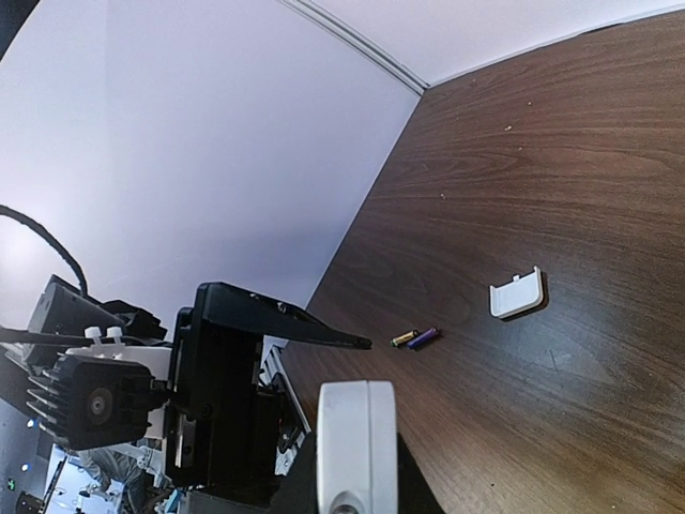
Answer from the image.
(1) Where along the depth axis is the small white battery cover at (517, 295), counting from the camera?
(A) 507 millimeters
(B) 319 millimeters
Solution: B
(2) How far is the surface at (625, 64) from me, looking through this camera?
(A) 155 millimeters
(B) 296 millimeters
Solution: B
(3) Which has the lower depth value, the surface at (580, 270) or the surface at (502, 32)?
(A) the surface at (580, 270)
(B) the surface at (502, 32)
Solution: A
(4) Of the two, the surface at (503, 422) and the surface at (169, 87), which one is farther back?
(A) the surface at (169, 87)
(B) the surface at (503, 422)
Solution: A
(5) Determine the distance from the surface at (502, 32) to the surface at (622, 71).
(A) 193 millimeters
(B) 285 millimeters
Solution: B
